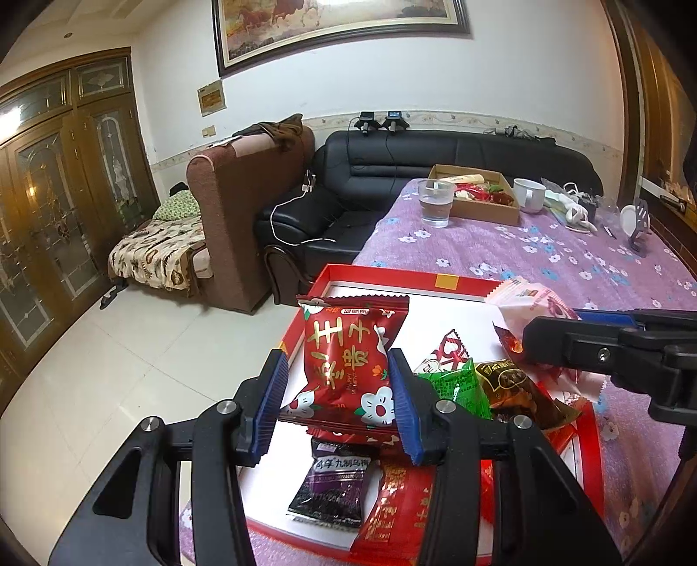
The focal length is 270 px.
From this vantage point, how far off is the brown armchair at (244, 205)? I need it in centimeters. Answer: 121.7 centimeters
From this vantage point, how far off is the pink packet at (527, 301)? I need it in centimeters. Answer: 8.9 centimeters
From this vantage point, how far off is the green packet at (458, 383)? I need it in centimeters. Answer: 13.7 centimeters
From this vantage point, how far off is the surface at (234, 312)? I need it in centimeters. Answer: 152.4 centimeters
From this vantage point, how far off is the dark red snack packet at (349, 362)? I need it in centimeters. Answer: 10.0 centimeters
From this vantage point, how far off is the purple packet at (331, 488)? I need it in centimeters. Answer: 12.4 centimeters
